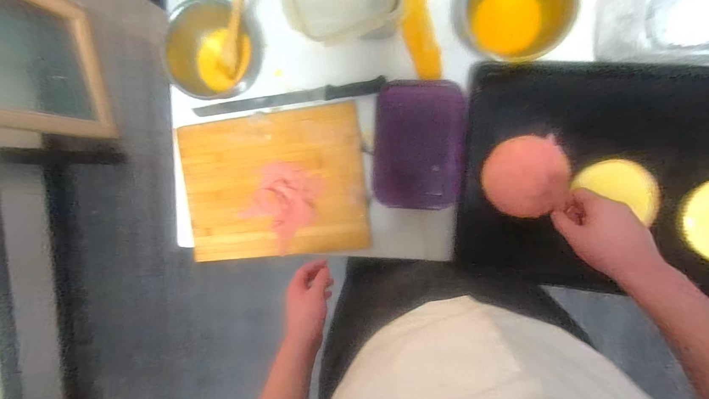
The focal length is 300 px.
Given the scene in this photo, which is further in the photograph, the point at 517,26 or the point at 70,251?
the point at 70,251

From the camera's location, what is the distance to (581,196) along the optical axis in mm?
441

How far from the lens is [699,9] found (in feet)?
1.681

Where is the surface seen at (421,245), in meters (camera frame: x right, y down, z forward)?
(0.139, 0.094, 0.619)

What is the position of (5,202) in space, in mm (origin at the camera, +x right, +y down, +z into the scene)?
(-1324, 12, 1137)

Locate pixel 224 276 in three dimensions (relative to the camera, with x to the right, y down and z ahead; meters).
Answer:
(-0.789, 0.466, 1.814)

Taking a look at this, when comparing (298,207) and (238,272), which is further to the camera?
(238,272)

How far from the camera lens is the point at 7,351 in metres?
1.117

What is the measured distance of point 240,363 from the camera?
6.657 ft

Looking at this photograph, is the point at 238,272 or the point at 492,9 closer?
the point at 492,9

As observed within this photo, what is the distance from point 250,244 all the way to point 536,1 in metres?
0.723

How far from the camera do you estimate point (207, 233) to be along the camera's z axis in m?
0.665

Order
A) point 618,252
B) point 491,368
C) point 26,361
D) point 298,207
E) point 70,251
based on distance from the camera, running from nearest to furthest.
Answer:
point 491,368 < point 618,252 < point 298,207 < point 26,361 < point 70,251

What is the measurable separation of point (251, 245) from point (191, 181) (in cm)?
19.3

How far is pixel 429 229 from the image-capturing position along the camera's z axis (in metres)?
0.609

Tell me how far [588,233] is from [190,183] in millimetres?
735

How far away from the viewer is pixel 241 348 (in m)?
2.027

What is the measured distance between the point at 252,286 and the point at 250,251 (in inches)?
57.03

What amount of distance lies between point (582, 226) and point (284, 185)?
517mm

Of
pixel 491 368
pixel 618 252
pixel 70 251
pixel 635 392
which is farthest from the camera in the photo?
pixel 70 251

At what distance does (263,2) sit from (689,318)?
0.802 metres

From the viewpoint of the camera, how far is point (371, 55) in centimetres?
59.3

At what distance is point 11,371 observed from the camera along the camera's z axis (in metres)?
1.132
